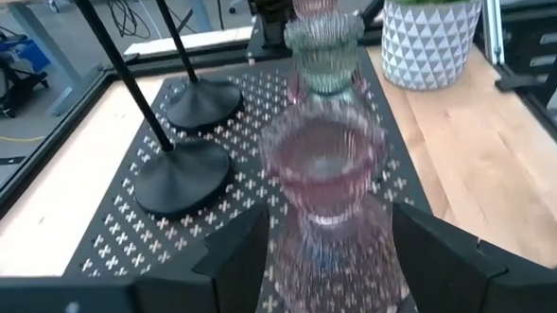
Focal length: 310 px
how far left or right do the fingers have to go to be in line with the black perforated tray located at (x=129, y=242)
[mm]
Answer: left: 118 mm
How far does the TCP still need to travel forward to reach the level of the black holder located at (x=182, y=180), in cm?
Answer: 8.9 cm
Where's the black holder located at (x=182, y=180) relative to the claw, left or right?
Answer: left
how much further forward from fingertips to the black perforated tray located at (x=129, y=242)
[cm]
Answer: 6.2 cm
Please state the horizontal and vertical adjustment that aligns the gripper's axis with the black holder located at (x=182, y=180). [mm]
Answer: left: 92 mm, then down: 23 mm
